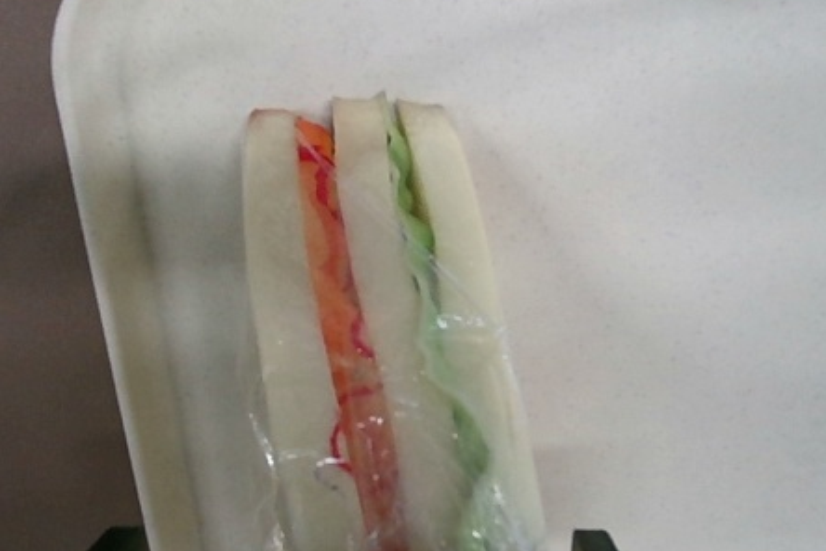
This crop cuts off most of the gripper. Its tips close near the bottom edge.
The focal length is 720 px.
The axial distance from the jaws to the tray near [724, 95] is 22 millimetres.
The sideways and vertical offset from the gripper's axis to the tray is 84 millimetres right and 100 millimetres up.
